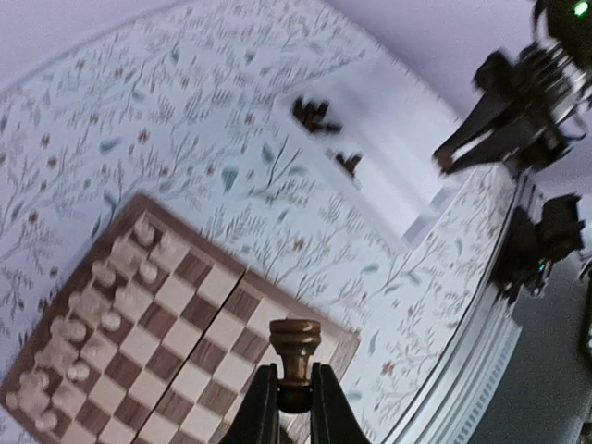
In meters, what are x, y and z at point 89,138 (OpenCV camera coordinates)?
(-0.260, -0.101, 0.336)

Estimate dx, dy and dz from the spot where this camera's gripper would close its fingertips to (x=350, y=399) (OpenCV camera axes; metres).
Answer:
(0.064, 0.152, 0.218)

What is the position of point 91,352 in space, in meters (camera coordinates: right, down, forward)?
(-0.191, 0.128, 0.237)

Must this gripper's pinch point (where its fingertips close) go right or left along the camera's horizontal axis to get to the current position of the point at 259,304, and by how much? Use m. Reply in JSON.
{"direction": "left", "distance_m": 0.034}

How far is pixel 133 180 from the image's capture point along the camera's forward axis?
1.100 ft

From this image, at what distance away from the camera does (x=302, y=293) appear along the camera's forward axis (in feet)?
1.129

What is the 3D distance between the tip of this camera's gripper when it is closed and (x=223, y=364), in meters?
0.207

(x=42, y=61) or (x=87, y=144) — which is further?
(x=42, y=61)

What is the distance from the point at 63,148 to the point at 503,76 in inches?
18.67

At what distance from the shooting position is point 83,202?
0.308 meters

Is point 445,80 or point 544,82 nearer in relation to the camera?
point 544,82

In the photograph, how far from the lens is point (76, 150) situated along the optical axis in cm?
32.6

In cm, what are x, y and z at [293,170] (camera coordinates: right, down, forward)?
(0.1, -6.0, 39.9)

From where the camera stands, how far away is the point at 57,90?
345 mm

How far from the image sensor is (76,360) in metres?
0.229

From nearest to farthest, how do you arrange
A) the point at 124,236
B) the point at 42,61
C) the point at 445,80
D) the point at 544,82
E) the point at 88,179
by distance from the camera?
1. the point at 544,82
2. the point at 124,236
3. the point at 88,179
4. the point at 42,61
5. the point at 445,80

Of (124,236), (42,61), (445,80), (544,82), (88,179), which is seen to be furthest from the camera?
(445,80)

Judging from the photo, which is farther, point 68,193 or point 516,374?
point 516,374

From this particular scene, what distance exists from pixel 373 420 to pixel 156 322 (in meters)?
0.264

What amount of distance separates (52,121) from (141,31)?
0.216 m

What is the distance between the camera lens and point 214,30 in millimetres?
461

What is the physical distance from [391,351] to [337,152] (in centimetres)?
27.0

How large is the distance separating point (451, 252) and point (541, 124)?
0.274 metres

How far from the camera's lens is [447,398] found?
339 mm

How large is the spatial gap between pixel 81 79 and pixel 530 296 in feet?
2.687

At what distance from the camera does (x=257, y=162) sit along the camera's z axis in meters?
0.389

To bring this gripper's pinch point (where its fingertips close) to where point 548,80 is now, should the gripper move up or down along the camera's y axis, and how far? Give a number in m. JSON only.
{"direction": "up", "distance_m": 0.128}
